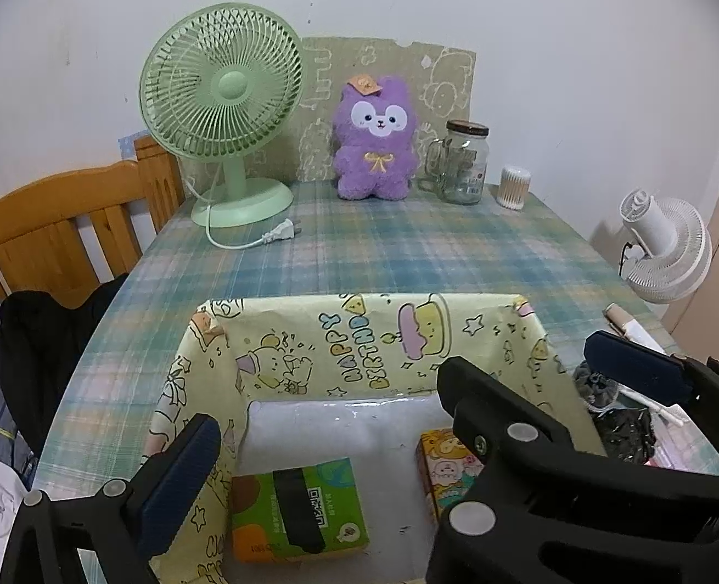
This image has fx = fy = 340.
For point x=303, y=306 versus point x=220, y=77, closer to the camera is point x=303, y=306.
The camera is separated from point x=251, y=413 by 0.22 meters.
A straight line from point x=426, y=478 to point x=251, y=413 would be 0.13 meters long.
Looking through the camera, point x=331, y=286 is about 0.36 meters away.
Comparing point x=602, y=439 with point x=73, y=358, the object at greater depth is point x=73, y=358.
